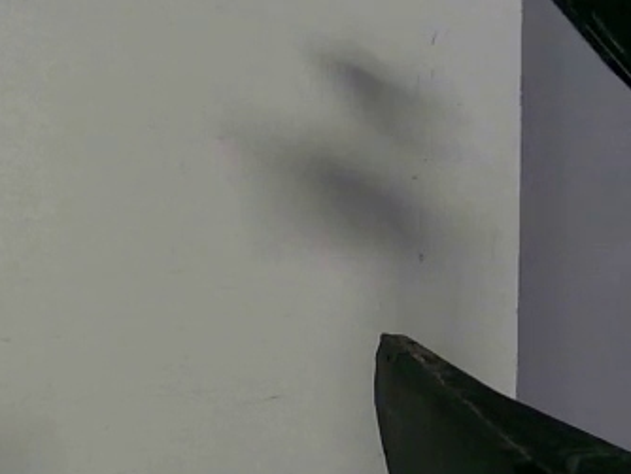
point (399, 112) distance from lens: 53.8 cm.
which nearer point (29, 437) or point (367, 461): Point (29, 437).
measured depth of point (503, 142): 68.0 cm.
